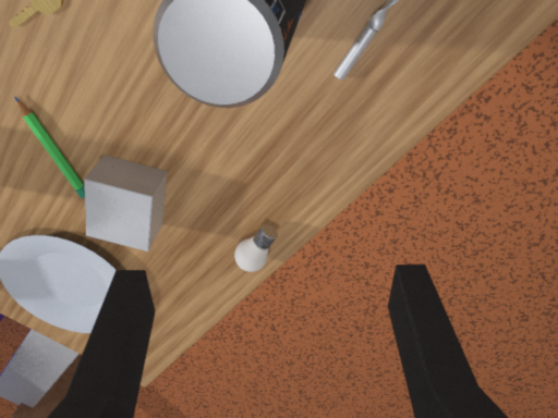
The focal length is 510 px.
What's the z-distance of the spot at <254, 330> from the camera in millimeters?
The spot at <254, 330> appears at a camera distance of 1963 millimeters.

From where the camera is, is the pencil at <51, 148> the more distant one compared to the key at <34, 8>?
Yes.

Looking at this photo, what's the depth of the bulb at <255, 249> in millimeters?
The bulb at <255, 249> appears at a camera distance of 458 millimeters.

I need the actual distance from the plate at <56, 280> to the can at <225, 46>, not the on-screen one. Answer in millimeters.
Straight-line distance, the plate at <56, 280> to the can at <225, 46>: 409 millimeters.

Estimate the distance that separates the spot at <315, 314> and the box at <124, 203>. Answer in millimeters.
Between the spot at <315, 314> and the box at <124, 203>, the distance is 1505 millimeters.

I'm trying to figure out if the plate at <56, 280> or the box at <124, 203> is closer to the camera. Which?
Looking at the plate at <56, 280> and the box at <124, 203>, what sits nearer the lens is the box.

